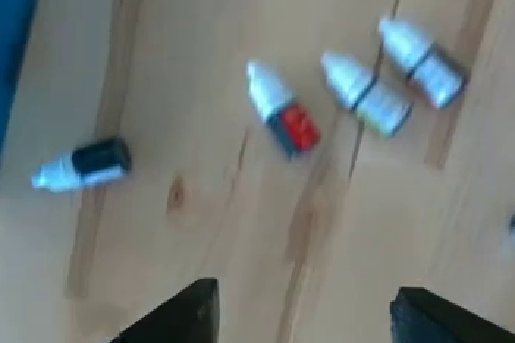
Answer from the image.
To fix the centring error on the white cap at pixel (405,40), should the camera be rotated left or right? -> Right
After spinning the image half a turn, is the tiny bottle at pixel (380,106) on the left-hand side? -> Yes
